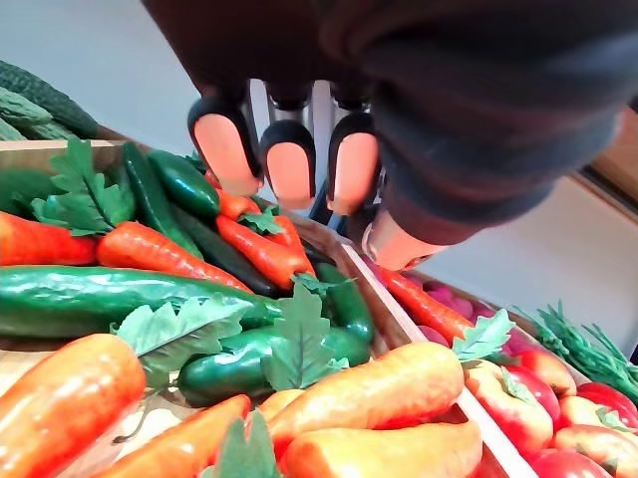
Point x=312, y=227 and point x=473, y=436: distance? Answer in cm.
The segment joining point x=312, y=227 and point x=473, y=436 has a length of 36.8cm.
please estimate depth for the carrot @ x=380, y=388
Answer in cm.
The carrot @ x=380, y=388 appears at a camera distance of 13.9cm.
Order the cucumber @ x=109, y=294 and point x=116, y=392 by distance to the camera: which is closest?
Of the cucumber @ x=109, y=294 and point x=116, y=392, the one in front from the camera's view is point x=116, y=392.
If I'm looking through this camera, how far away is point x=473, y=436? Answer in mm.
In camera coordinates, point x=473, y=436 has a depth of 140mm.
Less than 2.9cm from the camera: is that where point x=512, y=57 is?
nope
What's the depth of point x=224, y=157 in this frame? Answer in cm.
Point x=224, y=157 sits 10.6cm from the camera.
